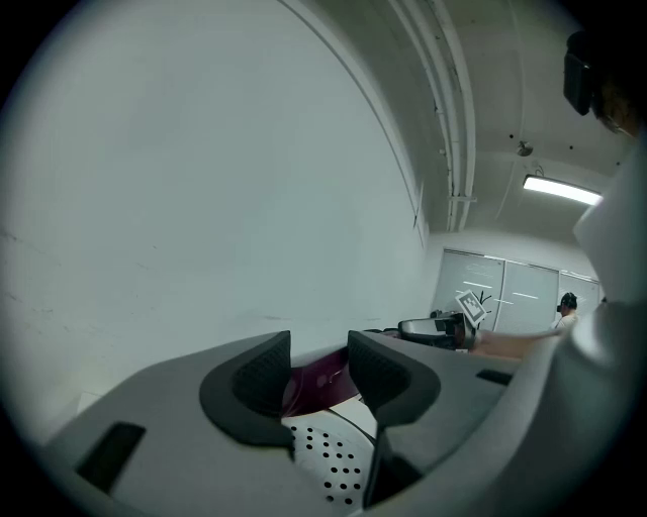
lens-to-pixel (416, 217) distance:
1.5 m.
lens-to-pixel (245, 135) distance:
0.3 m.
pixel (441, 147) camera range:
1.5 m.
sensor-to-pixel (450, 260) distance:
2.2 m.
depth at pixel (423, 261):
2.3 m.
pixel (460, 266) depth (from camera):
2.1 m.
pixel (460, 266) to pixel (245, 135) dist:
3.1 m.
